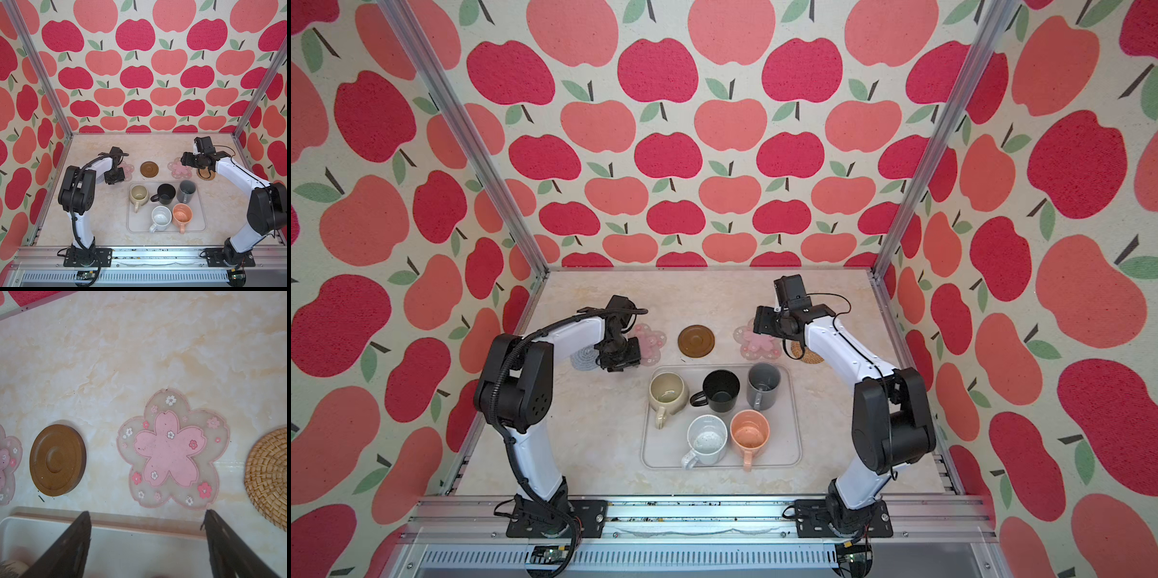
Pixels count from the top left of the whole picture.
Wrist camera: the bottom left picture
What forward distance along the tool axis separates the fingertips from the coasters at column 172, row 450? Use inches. approx. 4.8 in
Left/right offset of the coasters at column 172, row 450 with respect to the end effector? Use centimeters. right 3.6 cm
